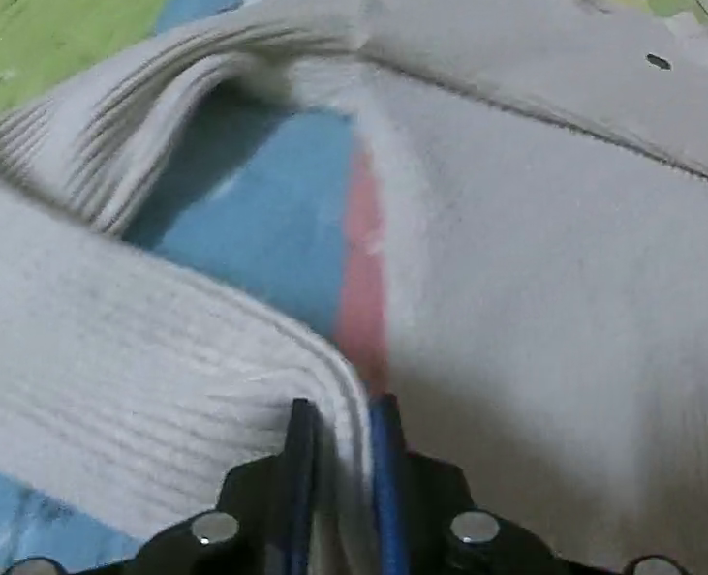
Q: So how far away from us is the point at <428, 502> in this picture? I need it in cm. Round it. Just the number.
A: 9
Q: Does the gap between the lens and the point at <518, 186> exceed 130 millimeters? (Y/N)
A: Y
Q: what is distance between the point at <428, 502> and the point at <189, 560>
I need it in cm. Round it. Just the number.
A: 4
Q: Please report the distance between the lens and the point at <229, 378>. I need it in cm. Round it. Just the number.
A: 14
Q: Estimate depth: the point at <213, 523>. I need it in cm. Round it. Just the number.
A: 8
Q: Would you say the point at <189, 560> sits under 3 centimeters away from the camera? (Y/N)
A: N
